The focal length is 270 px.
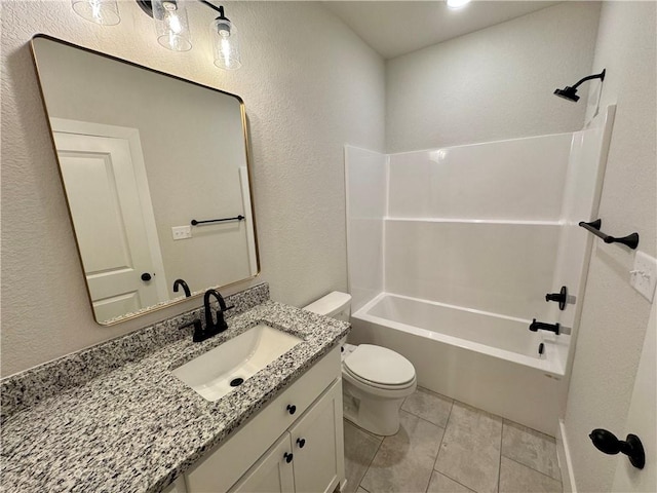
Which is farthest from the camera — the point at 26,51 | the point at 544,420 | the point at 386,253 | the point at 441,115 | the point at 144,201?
the point at 386,253

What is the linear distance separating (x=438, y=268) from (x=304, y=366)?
6.18ft

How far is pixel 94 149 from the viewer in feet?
2.89

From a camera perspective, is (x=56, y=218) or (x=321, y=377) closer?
(x=56, y=218)

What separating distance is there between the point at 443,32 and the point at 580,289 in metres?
2.02

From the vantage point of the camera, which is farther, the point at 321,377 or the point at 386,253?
the point at 386,253

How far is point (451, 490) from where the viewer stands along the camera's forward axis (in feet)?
4.40

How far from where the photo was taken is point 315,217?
178 cm

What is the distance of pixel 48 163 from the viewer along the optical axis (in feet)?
2.58

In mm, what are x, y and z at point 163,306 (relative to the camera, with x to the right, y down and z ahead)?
(-657, 239, 1064)

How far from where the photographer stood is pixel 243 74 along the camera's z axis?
50.7 inches

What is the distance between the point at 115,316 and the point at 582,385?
1.98 m

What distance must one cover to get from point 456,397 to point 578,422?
2.47 feet

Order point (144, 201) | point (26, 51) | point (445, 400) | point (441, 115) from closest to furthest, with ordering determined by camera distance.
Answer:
point (26, 51) < point (144, 201) < point (445, 400) < point (441, 115)

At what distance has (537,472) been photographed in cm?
141

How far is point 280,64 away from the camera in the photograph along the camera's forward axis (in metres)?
1.46

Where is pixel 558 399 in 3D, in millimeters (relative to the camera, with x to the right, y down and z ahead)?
(1335, 883, 1547)

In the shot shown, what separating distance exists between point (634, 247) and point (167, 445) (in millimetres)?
1365

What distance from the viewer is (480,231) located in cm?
220

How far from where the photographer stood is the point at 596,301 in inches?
44.8

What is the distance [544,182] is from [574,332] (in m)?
1.11

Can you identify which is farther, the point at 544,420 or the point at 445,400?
the point at 445,400

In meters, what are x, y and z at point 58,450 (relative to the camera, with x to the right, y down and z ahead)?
(-0.63, 0.48, 0.63)
